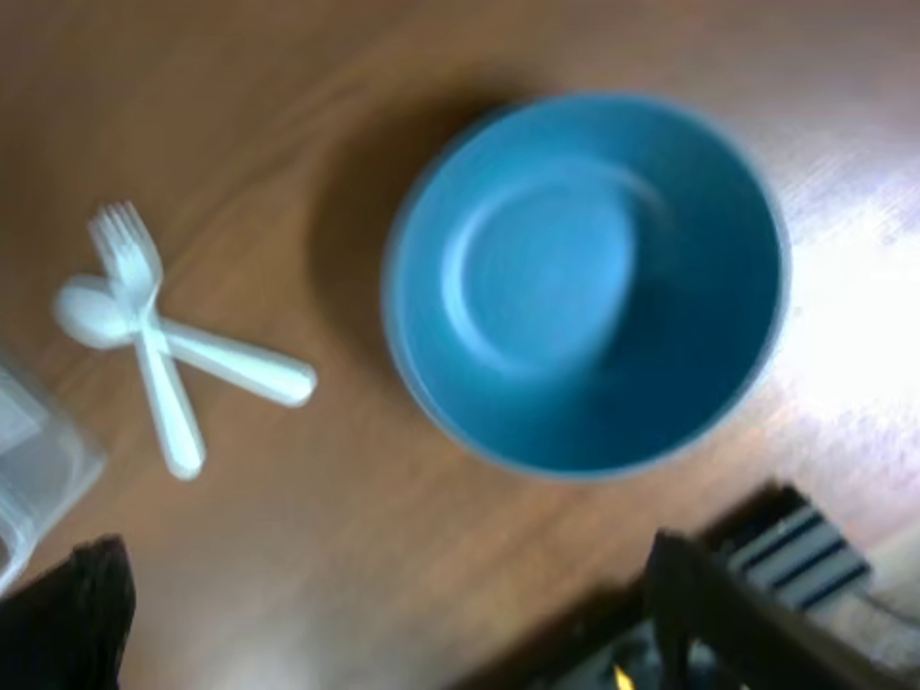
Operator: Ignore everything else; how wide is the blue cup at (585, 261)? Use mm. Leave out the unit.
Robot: 173
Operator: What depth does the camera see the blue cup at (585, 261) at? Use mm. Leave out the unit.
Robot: 326
